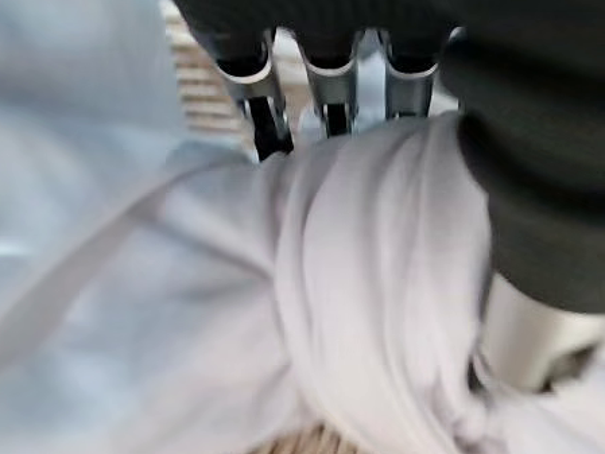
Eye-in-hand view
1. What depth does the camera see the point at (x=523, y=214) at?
Depth: 65 mm.
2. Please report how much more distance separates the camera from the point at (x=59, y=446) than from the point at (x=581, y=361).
The point at (x=59, y=446) is 41 mm farther back.
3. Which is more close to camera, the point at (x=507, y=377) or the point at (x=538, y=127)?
The point at (x=538, y=127), I think.
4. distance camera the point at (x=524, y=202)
About 64 mm.
